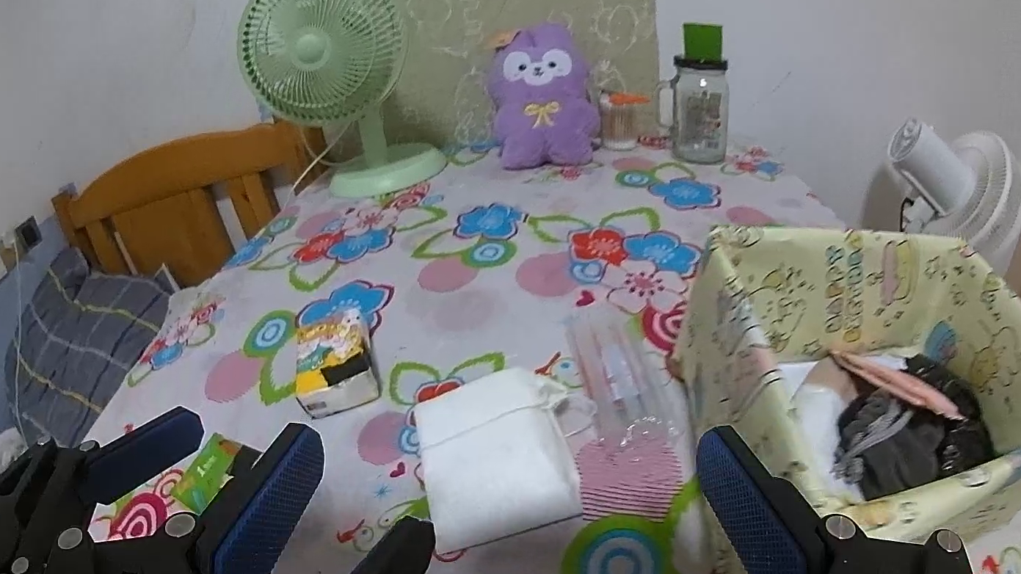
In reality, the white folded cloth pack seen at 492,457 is 72 mm wide.
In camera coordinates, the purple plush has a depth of 538 mm.
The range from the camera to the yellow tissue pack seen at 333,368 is 268 mm.
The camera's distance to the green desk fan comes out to 430 mm.
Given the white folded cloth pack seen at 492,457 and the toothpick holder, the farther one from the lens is the toothpick holder.
